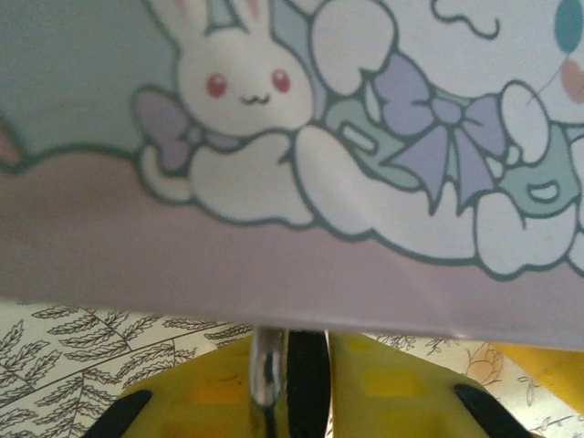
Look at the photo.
Taking depth into account, pixel [15, 314] and pixel [190, 376] are 5.7 centimeters apart.
Relative to the camera, pixel [505, 401] sits at a depth of 14.3 centimeters.
The picture puts pixel [162, 367] at a depth of 10.3 centimeters.
From the lens, pixel [26, 333] is about 9.3 centimeters away.
Pixel [307, 376] and pixel [162, 367] sit about 5.2 centimeters from each other.
The depth at pixel [155, 379] is 6.8 centimeters.
Pixel [307, 376] is at a depth of 7.4 centimeters.
